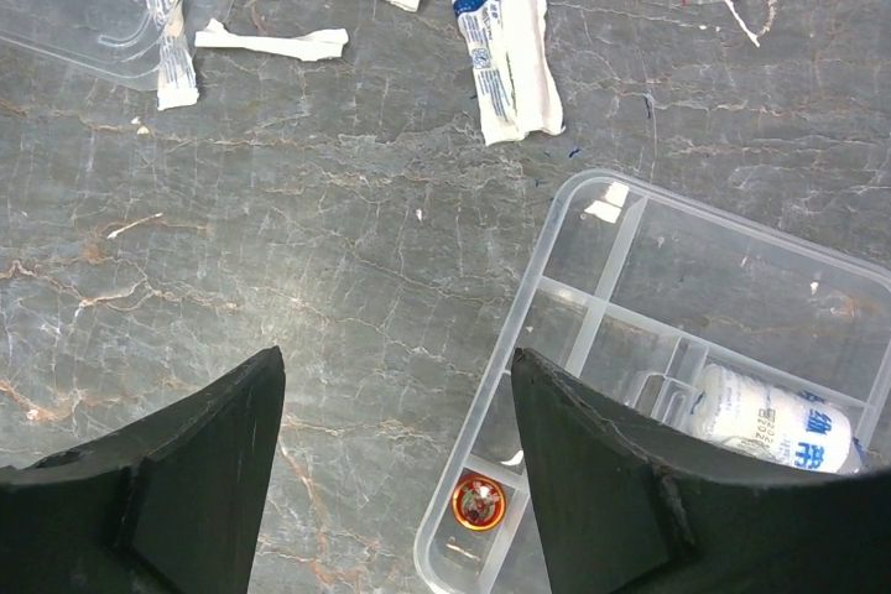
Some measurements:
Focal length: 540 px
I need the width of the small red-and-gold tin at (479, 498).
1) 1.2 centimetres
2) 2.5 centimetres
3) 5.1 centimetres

2

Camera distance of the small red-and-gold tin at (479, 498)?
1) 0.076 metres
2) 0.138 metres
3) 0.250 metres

3

